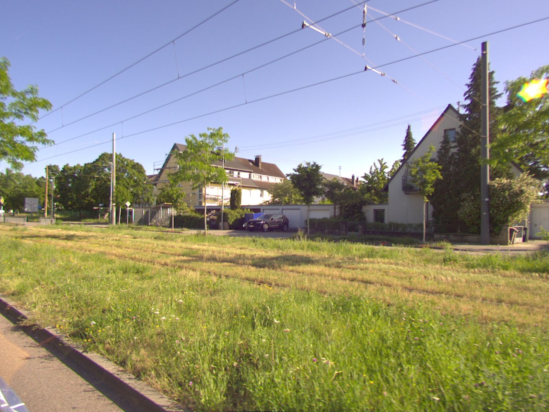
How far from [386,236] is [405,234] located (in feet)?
4.15

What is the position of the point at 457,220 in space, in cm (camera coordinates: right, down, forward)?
(1087, 83, 2084)

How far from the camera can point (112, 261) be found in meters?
9.81

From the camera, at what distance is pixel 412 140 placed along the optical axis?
48.6 m

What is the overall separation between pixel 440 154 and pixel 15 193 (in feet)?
250

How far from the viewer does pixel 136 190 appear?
219 feet

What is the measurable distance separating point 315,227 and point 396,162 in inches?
854

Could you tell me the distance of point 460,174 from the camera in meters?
21.7

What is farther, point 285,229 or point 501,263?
point 285,229

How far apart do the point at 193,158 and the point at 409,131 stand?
3850 centimetres

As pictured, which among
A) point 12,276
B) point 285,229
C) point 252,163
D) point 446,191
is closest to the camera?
point 12,276

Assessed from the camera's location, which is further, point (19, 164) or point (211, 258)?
point (19, 164)

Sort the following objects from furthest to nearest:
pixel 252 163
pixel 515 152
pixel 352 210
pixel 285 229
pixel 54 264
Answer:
pixel 252 163 > pixel 285 229 > pixel 352 210 > pixel 515 152 > pixel 54 264

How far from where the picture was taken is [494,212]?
62.6 ft

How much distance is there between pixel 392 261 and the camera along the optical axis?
34.3ft

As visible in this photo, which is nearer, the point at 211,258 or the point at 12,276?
the point at 12,276

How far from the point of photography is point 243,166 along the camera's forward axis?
60.2 meters

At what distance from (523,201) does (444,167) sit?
4919mm

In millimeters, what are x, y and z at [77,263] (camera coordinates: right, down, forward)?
(-5235, 1488, 8879)

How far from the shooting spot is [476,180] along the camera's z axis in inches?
786

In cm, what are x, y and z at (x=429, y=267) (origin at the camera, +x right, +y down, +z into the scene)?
(424, 165, 955)

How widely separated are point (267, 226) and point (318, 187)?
27.7ft

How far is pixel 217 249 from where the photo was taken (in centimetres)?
1382
